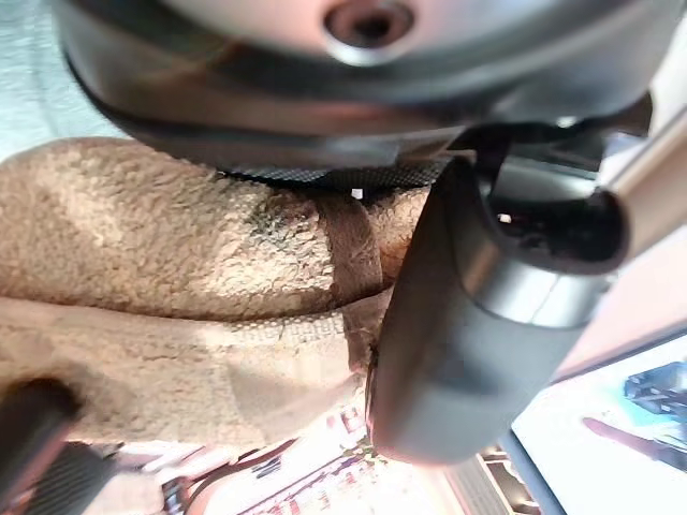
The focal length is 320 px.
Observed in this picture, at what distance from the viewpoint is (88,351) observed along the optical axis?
0.288 feet

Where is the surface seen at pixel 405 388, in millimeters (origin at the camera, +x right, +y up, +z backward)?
(10, -26, -74)

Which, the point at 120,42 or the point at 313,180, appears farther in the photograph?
the point at 313,180

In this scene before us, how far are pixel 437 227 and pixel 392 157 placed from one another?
1.7 centimetres

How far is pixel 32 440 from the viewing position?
64mm

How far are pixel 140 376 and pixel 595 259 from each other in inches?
4.32

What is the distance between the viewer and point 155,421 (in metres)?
0.10

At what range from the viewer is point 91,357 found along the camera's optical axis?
88 mm

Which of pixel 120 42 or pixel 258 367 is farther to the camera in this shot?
pixel 258 367

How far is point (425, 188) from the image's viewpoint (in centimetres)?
8.4

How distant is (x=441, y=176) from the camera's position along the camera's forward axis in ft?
0.22

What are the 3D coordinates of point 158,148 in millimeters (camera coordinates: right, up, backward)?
(-39, 24, -64)

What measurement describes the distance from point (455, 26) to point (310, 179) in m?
0.04

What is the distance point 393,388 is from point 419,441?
0.050 ft

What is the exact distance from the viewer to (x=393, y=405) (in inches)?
3.09

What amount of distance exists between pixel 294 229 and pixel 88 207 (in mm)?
51

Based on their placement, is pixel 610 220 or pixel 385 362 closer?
pixel 610 220

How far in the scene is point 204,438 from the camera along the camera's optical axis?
3.85 inches

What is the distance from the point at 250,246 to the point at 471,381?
0.196 ft

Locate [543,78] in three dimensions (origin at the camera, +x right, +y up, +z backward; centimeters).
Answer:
(2.9, 3.1, -5.1)

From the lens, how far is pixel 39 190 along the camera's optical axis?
0.267 feet
